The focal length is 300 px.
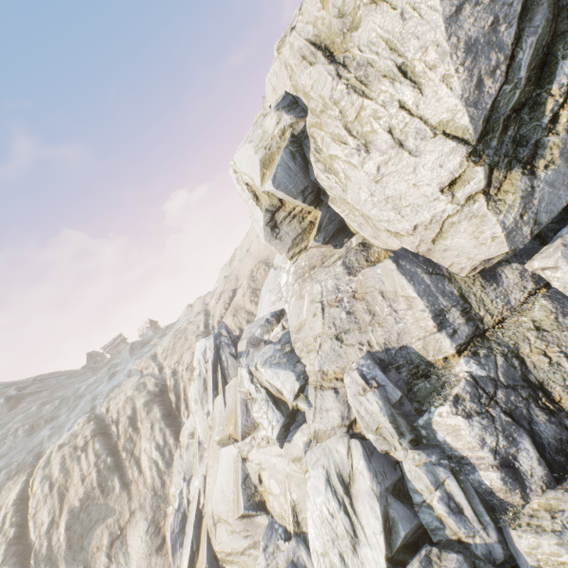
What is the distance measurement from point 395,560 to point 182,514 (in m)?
17.6

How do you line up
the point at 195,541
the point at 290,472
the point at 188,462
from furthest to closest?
the point at 188,462 → the point at 195,541 → the point at 290,472

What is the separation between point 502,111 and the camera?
10502mm

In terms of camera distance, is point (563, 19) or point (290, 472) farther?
point (290, 472)

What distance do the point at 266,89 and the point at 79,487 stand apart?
38881mm

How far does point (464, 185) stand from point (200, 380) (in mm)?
23274

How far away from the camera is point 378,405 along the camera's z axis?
12.8 metres

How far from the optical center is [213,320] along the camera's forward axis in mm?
44421

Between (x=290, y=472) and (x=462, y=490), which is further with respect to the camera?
(x=290, y=472)

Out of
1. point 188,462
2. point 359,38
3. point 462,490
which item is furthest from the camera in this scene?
point 188,462

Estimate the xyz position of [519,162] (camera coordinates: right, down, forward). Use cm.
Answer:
(839, -431, 1094)

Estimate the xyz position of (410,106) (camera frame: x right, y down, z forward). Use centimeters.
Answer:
(474, -665, 1159)

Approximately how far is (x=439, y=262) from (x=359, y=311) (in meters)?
4.52

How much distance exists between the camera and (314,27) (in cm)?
1422

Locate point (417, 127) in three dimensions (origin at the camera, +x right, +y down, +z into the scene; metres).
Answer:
(5.01, -5.85, 11.61)

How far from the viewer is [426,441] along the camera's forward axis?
1251cm

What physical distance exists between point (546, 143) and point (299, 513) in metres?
19.4

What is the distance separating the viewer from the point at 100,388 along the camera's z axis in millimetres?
55473

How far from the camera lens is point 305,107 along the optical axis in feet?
53.5

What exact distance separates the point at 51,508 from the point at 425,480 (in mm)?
35845

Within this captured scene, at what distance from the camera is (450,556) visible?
32.4ft

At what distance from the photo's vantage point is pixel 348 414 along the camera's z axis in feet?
49.0
